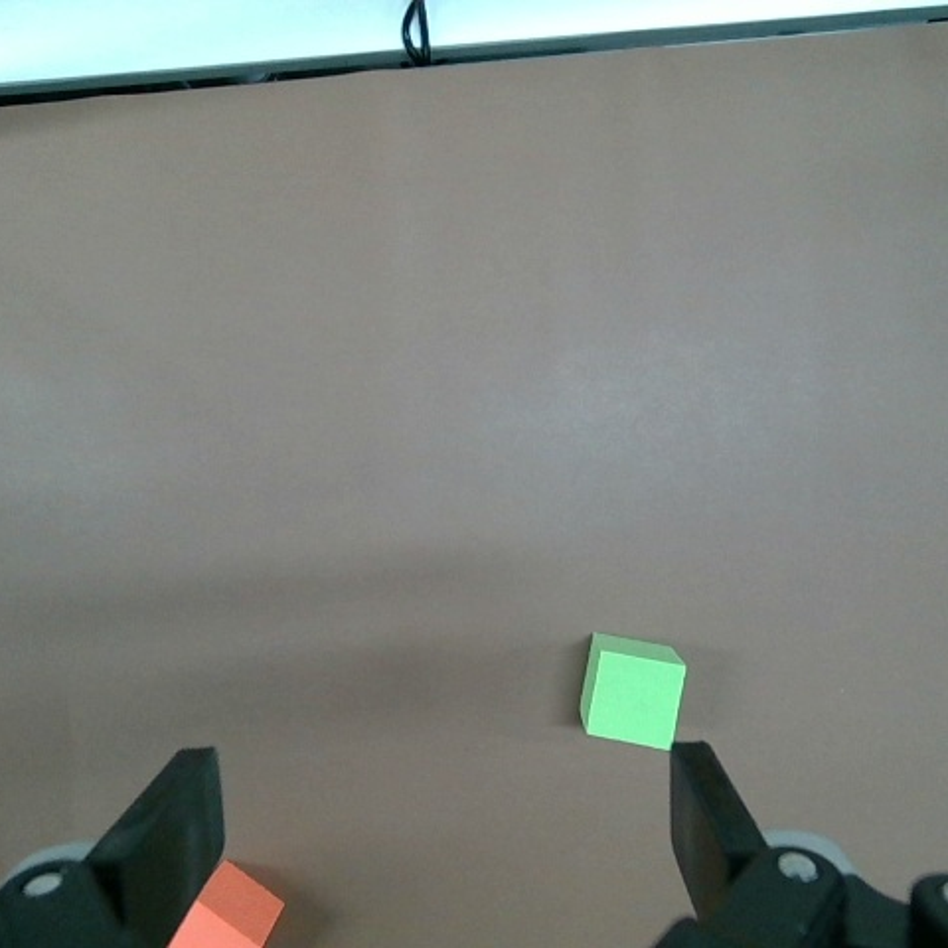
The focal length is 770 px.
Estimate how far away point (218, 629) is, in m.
0.593
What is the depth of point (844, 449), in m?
0.577
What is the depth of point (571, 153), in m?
0.582
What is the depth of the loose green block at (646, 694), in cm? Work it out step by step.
True span ≈ 6.9 cm
Opposite edges: (583, 682), (682, 701)
Span in the image = sqrt((682 - 583)^2 + (701 - 682)^2) = 101 px
Depth = focal length * true span / span in the image = 770 * 6.9 / 101 = 52.6 cm
